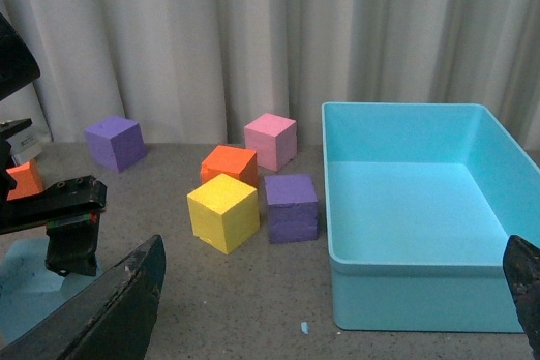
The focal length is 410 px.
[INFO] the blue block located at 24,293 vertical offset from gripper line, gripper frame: 6.3 in down
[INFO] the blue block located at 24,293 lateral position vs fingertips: 7.8 in to the left
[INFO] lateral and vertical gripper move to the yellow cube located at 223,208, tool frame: 3.4 in to the left, then 8.5 in down
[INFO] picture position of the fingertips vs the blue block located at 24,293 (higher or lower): higher
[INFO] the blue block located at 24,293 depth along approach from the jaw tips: 4.9 in
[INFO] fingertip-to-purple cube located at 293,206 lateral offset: 0.3 in to the left
